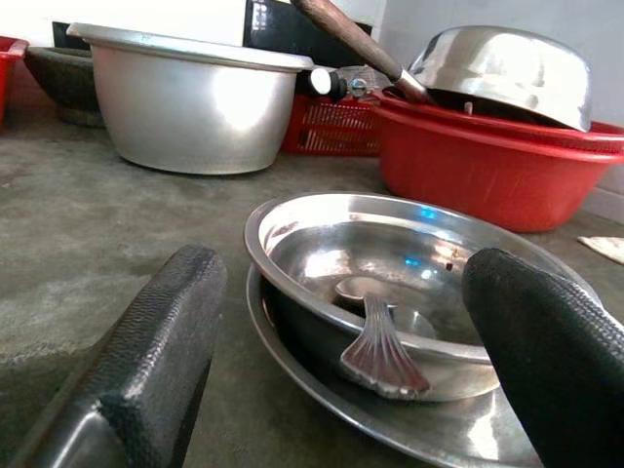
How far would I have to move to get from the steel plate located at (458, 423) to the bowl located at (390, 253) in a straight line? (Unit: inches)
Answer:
4.4 inches
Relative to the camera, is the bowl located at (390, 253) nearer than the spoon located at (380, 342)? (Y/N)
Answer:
N
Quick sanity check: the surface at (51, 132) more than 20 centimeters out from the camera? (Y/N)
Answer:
Y
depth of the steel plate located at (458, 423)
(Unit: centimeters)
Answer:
14.9 centimeters
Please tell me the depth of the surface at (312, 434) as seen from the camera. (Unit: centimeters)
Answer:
14.7 centimeters
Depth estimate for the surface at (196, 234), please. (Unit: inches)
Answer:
11.2 inches
